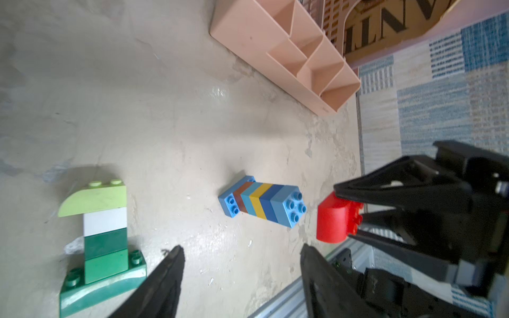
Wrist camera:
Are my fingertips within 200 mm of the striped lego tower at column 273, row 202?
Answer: Yes
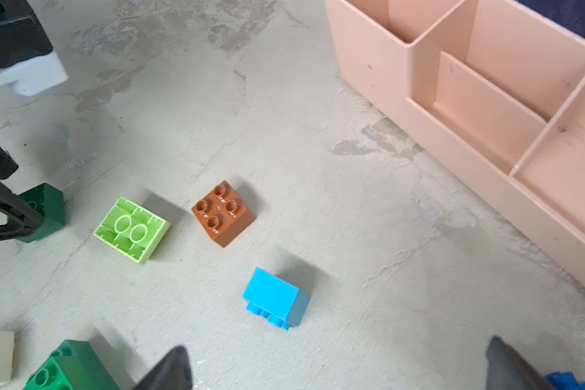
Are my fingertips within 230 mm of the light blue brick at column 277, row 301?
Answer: Yes
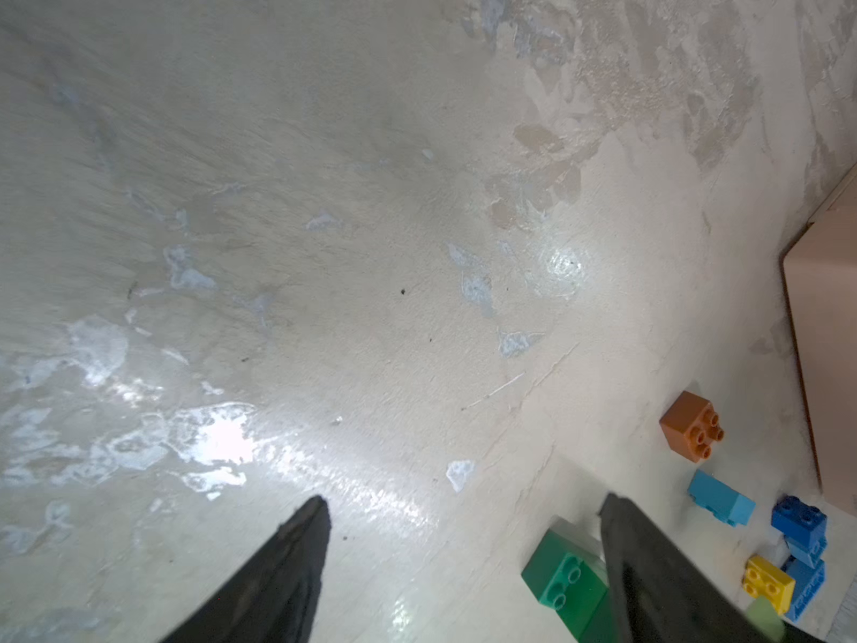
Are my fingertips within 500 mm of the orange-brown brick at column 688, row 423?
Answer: Yes
